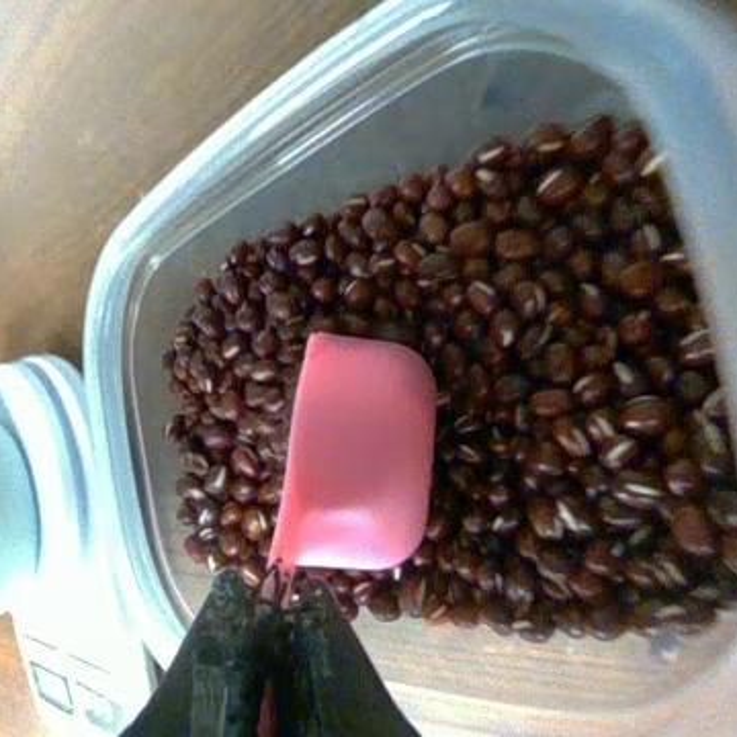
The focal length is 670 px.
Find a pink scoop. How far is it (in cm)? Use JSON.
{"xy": [353, 518], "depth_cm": 11.4}
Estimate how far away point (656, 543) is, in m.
0.105
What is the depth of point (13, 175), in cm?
43.6
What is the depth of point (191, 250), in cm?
16.4
